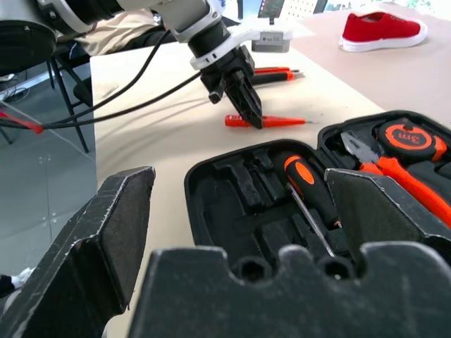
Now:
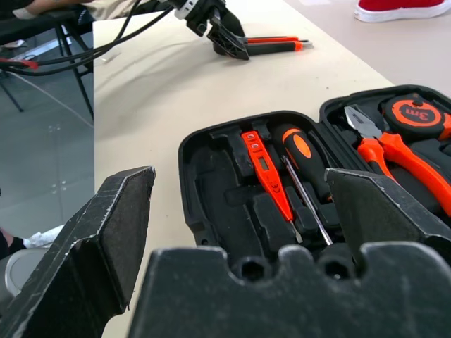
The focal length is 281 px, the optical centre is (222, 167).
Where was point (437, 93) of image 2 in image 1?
[425, 117]
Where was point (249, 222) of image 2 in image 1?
[258, 251]
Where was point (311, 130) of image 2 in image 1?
[311, 157]
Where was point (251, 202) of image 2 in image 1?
[260, 231]
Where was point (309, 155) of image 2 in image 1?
[311, 182]
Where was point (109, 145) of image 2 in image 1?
hidden
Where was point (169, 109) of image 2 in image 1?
[170, 140]
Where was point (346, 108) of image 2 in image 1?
[342, 134]
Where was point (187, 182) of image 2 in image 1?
[194, 213]
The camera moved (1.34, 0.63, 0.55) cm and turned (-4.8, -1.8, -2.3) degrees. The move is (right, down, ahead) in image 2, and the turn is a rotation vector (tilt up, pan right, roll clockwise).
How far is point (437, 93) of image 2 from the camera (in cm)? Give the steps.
In image 1: (425, 117)
Lens distortion: small
With the camera's turn undone = (425, 117) rotated by (4.8, 1.8, 2.3) degrees = (445, 100)
Parallax in x = 445 - 437 = 8 px, too small to triangulate
Depth by eye ≈ 29.1 cm
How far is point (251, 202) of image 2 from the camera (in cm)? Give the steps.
In image 1: (260, 231)
Lens distortion: small
With the camera's turn undone = (260, 231) rotated by (4.8, 1.8, 2.3) degrees = (266, 209)
Parallax in x = 266 - 251 = 15 px
Pixels from centre = 266 - 222 = 44 px
Depth = (focal length * move right - pixels from centre * move ahead) / parallax = (281 * 1.34 - 44 * 0.55) / 15 = (376.54 - 24.2) / 15 = 352.34 / 15 = 23.5 cm
